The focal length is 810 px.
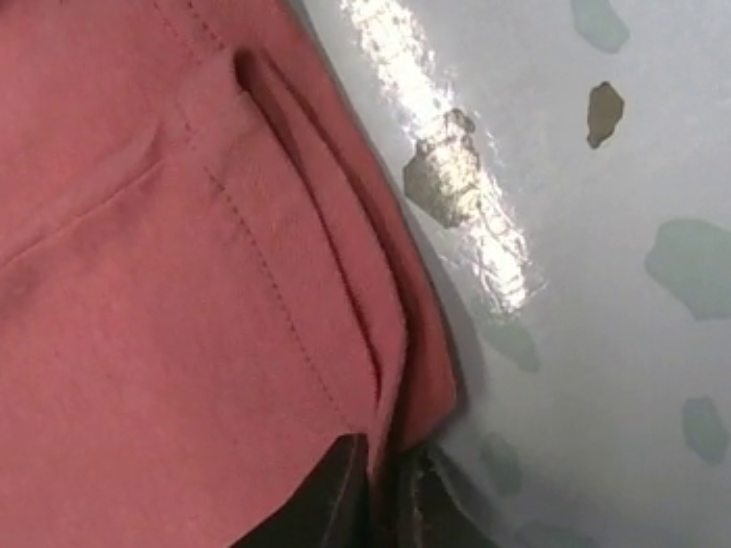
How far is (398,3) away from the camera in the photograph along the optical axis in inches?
5.77

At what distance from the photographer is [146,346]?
16.3 centimetres

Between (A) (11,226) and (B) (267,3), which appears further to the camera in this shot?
(A) (11,226)

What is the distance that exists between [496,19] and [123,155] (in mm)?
74

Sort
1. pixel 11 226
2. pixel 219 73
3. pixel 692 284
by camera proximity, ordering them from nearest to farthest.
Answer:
1. pixel 692 284
2. pixel 219 73
3. pixel 11 226

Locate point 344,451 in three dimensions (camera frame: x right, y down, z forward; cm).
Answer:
(-0.3, 2.9, 13.3)

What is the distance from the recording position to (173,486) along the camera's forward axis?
163mm

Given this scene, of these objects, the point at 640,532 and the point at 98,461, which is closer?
the point at 640,532

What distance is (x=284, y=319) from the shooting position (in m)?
0.152

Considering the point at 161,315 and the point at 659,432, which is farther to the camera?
the point at 161,315

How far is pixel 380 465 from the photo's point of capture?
0.125 metres

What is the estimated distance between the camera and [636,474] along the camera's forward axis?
0.448 feet

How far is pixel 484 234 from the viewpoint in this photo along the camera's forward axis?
0.144 m

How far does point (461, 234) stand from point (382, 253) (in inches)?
0.57

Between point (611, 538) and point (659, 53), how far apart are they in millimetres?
83

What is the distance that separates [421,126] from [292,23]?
3.0 cm

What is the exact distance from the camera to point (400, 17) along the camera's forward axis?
0.147 m

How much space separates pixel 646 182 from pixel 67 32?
114 millimetres

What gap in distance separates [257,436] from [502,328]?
51 mm

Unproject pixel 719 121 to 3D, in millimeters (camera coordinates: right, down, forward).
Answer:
(57, -24, 127)

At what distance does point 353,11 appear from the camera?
150 mm

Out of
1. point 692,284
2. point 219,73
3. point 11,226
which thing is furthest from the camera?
point 11,226

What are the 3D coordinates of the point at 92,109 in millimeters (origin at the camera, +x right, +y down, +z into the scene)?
(-53, -32, 164)
